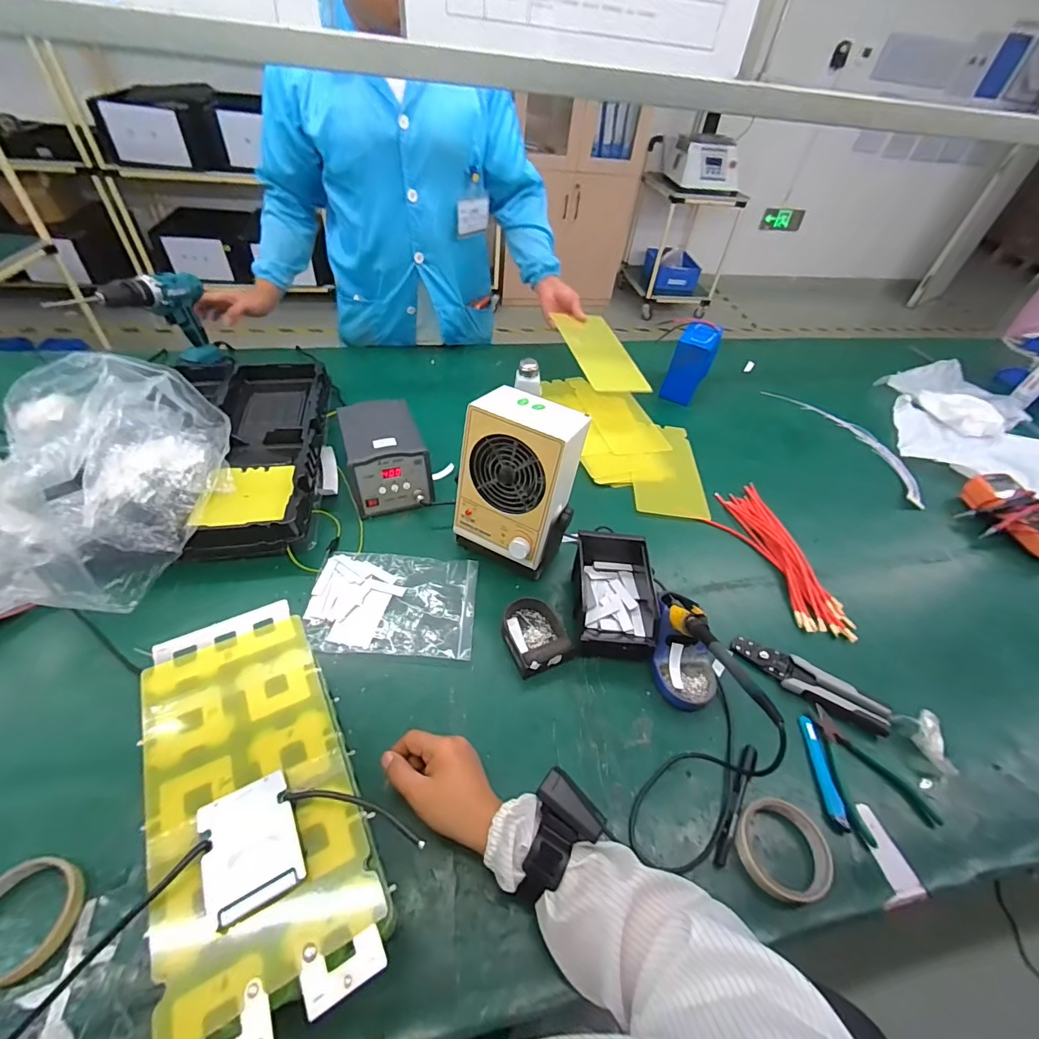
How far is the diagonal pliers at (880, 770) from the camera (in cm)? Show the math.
Edges: (815, 714), (941, 825)
Actual size across the line of sight ≈ 20.6 cm
Size in pixels = √((941 - 815)² + (825 - 714)²) = 168 px
Focal length ≈ 460 px
Depth = focal length × actual size / size in pixels = 460 × 20.6 / 168 = 56.4 cm
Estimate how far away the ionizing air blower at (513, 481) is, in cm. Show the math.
Edges: (530, 393), (498, 557)
Actual size across the line of sight ≈ 24.2 cm
Size in pixels = √((530 - 498)² + (557 - 393)²) = 167 px
Depth = focal length × actual size / size in pixels = 460 × 24.2 / 167 = 66.7 cm
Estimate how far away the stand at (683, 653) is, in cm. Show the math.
Edges: (662, 594), (695, 711)
Actual size across the line of sight ≈ 16.3 cm
Size in pixels = √((695 - 662)² + (711 - 594)²) = 122 px
Depth = focal length × actual size / size in pixels = 460 × 16.3 / 122 = 61.5 cm
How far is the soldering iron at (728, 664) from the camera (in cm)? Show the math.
Edges: (689, 618), (782, 717)
Actual size across the line of sight ≈ 15.2 cm
Size in pixels = √((782 - 689)² + (717 - 618)²) = 136 px
Depth = focal length × actual size / size in pixels = 460 × 15.2 / 136 = 51.4 cm
